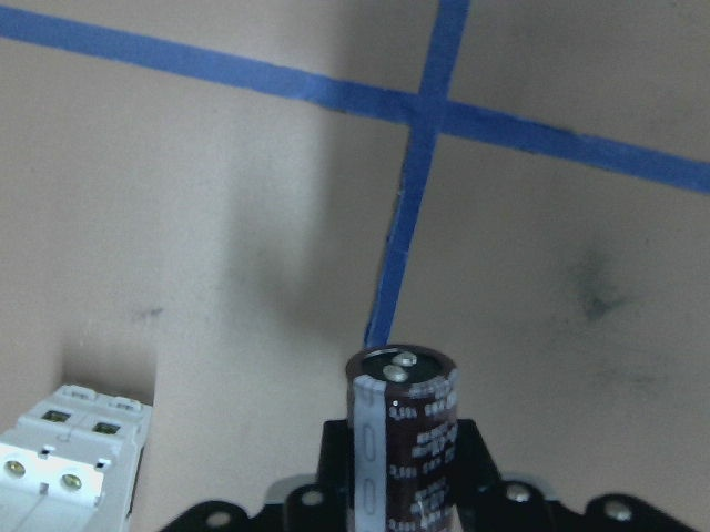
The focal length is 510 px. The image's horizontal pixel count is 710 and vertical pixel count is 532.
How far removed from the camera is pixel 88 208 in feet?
0.602

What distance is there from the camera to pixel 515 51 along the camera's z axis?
171 millimetres

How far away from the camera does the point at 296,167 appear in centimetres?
18.1

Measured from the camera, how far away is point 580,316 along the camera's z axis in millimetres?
197

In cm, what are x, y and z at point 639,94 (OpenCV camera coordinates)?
(9.6, -5.9, 17.6)

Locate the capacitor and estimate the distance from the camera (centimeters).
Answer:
[407, 426], 13.1 centimeters

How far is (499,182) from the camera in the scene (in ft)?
0.600

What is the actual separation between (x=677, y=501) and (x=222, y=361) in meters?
0.202

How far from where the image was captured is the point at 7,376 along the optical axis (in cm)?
20.1

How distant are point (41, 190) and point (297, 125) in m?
0.094

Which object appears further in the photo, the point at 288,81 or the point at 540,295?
the point at 540,295

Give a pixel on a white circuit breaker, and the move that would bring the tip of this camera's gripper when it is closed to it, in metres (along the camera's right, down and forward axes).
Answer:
[67,459], offset (-0.107, 0.005, 0.006)

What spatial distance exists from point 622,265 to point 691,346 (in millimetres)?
46

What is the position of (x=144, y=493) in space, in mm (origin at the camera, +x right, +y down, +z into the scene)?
(-91, 97, 216)

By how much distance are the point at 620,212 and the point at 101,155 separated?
0.186m

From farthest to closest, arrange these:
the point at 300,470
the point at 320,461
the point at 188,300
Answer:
1. the point at 300,470
2. the point at 188,300
3. the point at 320,461

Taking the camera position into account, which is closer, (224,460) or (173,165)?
(173,165)

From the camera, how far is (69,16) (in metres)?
0.167

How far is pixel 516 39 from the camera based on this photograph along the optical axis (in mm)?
170
